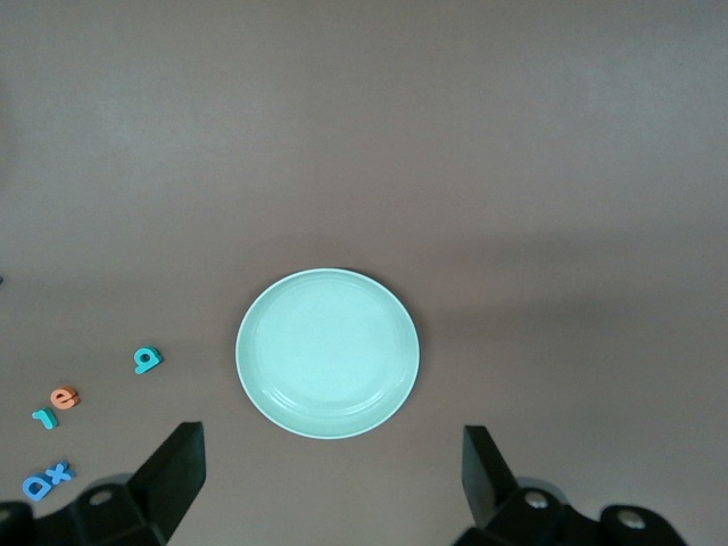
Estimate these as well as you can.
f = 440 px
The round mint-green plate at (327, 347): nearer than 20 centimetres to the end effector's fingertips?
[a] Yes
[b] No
[b]
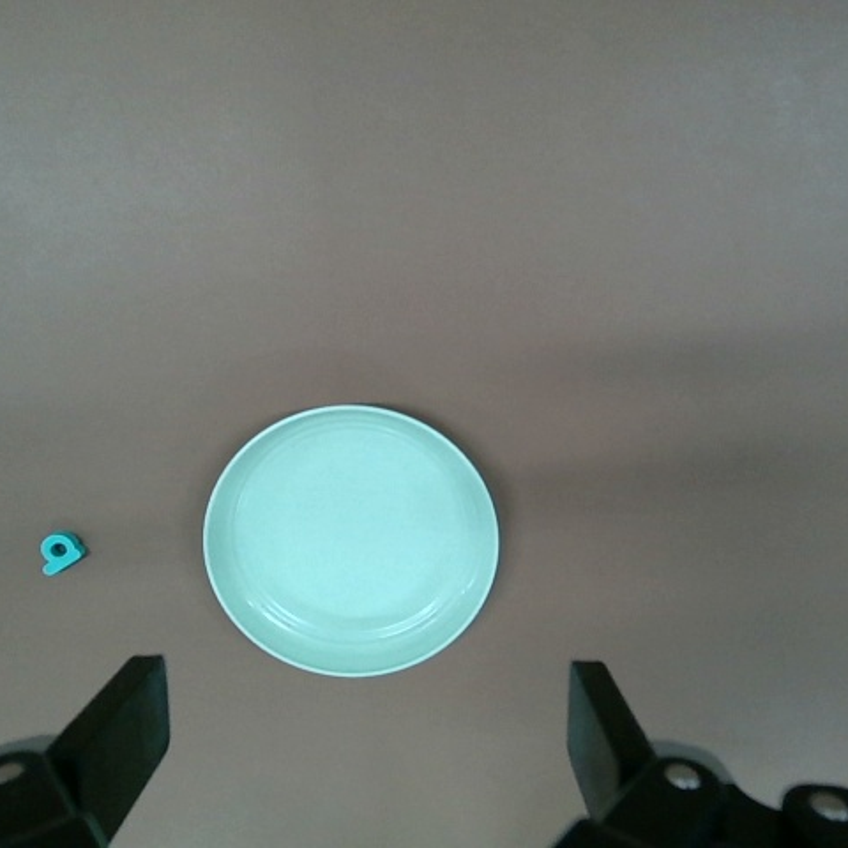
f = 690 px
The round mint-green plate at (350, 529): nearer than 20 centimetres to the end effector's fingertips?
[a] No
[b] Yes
[a]
